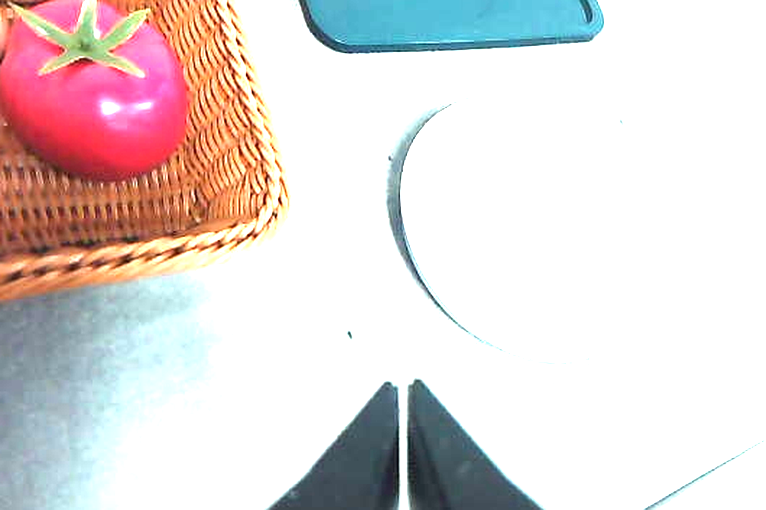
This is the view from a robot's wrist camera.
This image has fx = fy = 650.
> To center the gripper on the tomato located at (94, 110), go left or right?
Going by the photo, left.
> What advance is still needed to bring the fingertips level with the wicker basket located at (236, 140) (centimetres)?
22.4 cm ahead.
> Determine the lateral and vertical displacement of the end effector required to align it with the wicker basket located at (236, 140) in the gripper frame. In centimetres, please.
The offset is 8.6 cm left and 0.3 cm up.
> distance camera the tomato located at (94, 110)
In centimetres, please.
The tomato located at (94, 110) sits about 28.0 cm away.
